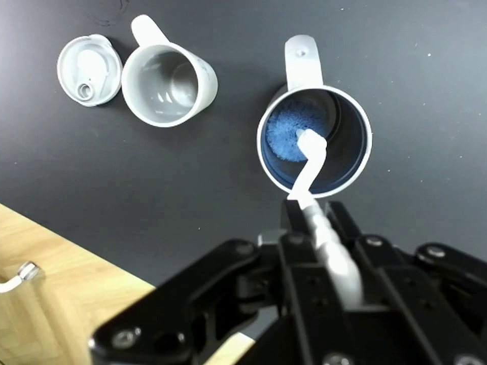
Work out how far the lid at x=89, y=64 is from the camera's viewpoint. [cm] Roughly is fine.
Around 50cm
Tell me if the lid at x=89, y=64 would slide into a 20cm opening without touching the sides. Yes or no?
Yes
